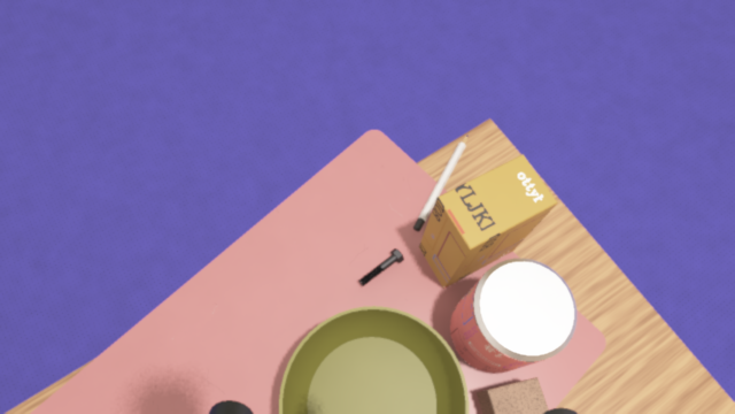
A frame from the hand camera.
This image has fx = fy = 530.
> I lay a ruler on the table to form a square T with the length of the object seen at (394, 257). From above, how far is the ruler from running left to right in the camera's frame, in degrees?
49 deg.
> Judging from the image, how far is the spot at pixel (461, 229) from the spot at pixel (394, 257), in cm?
12 centimeters.
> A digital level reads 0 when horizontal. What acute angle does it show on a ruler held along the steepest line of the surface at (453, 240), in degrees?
90 deg.
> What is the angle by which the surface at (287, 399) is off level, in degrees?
82 deg.
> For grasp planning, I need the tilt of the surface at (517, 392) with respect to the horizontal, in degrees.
0 deg.
